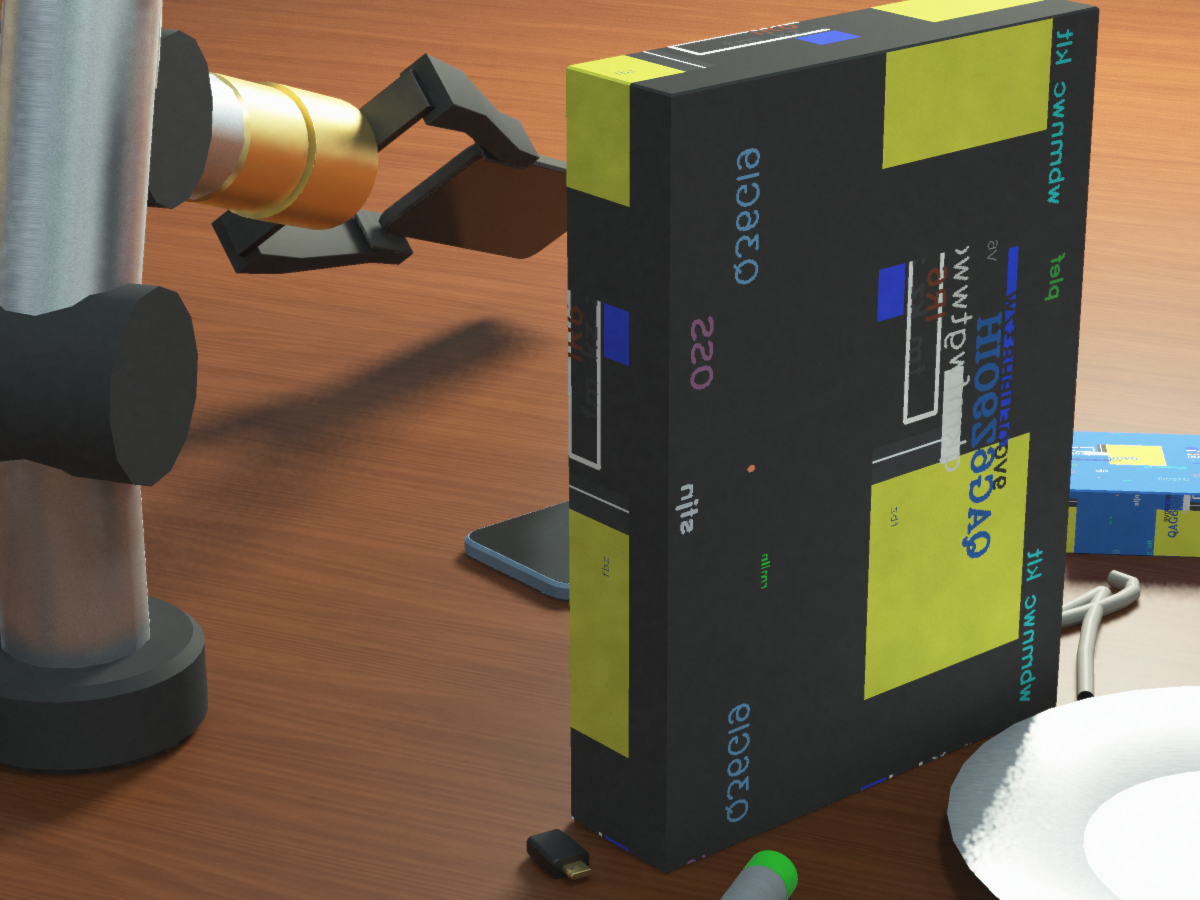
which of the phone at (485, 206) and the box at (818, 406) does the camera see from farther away The phone.
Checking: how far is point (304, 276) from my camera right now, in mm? 1575 millimetres.
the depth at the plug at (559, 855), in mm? 941 millimetres.
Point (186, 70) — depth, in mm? 1135 millimetres.
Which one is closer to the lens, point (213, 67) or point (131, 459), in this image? Point (131, 459).
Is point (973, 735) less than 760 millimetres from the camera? No.
